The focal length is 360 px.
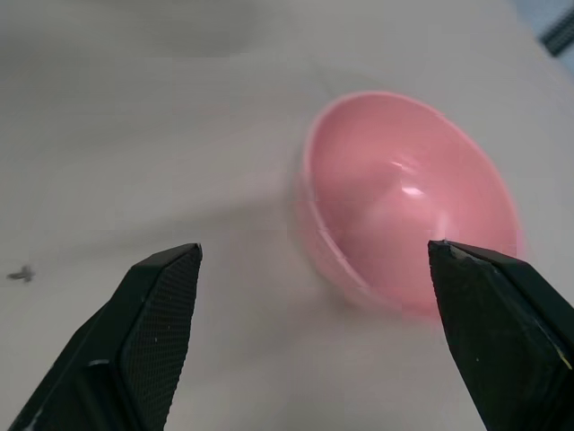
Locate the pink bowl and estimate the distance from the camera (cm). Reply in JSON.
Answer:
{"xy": [409, 203], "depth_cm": 25.2}

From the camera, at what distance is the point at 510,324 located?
64mm

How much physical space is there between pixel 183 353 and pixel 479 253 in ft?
0.246

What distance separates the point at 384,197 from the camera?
0.808 ft

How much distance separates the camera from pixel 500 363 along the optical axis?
6.7 cm

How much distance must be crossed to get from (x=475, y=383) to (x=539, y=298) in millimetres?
25

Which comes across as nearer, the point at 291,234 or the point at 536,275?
the point at 536,275

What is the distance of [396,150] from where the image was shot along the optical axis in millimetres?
252

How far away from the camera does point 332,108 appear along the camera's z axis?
21.3 centimetres

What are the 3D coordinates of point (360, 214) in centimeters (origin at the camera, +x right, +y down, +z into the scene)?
(5.4, 0.1, 23.4)

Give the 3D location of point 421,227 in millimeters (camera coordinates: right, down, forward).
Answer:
(102, 10, 248)

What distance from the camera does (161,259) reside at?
8.3cm

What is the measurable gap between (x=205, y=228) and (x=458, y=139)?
185 mm

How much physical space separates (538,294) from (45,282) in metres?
0.185

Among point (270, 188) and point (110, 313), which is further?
point (270, 188)

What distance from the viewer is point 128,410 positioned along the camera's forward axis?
0.060m

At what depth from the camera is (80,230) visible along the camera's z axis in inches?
6.89

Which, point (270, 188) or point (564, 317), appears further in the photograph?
point (270, 188)
